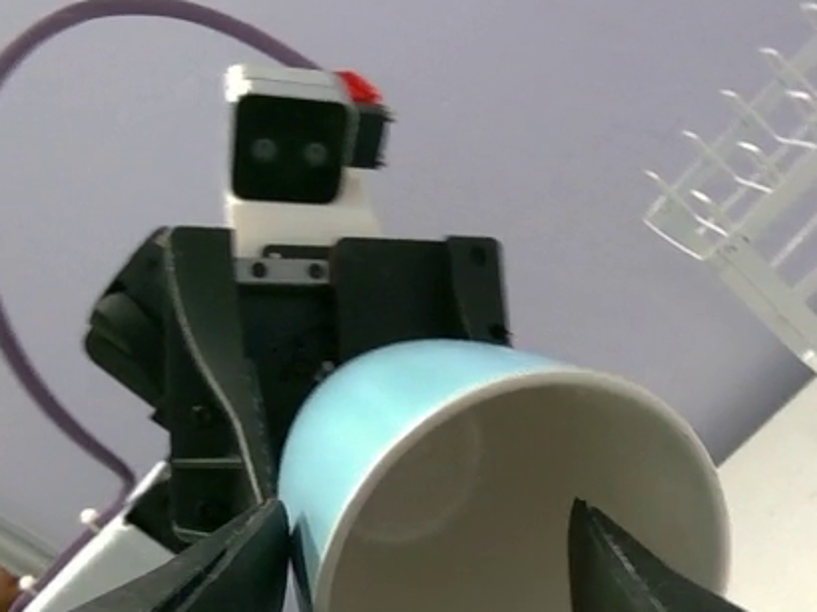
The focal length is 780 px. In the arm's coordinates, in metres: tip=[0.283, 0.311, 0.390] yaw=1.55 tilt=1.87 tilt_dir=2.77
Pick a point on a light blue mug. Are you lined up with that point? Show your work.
Light blue mug: at (441, 457)
Spot straight below the gripper: below the picture
Error right in the picture ≈ -0.007 m
Error up in the picture ≈ 0.051 m
Picture right, in the arm's axes = (cos(yaw), sin(yaw)) = (cos(1.55), sin(1.55)) = (0.021, 1.000)
Picture up, in the arm's axes = (-sin(yaw), cos(yaw)) = (-1.000, 0.021)
Move = error right * picture right + error up * picture up = -0.007 * (0.021, 1.000) + 0.051 * (-1.000, 0.021) = (-0.051, -0.006) m
New position = tip + move = (0.283, 0.311) + (-0.051, -0.006) = (0.232, 0.305) m
Distance to move = sqrt((-0.051)^2 + (-0.006)^2) = 0.051 m
Lined up (within 0.02 m)? 0.051 >= 0.02, so no
